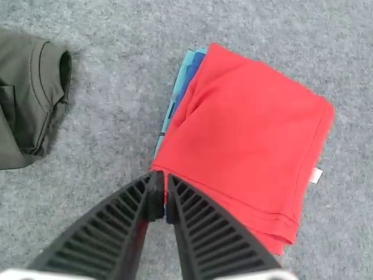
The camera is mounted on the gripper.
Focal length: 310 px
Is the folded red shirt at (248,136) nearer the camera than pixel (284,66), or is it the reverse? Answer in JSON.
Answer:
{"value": "folded red shirt at (248,136)"}
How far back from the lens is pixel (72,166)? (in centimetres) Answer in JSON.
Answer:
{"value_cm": 30.0}
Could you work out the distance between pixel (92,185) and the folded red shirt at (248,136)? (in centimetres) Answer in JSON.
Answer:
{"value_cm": 15.7}
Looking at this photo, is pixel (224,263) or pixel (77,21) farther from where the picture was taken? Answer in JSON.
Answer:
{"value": "pixel (77,21)"}
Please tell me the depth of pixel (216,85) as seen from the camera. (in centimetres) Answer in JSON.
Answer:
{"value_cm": 29.6}
